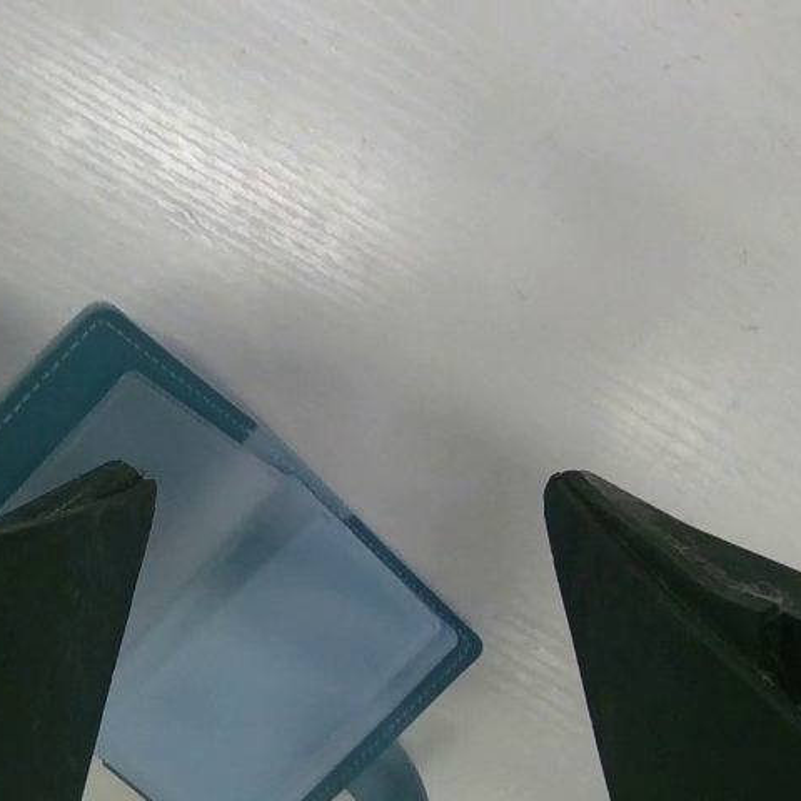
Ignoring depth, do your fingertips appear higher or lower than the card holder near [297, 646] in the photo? The fingertips are higher in the photo.
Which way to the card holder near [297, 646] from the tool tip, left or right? The card holder near [297, 646]? left.
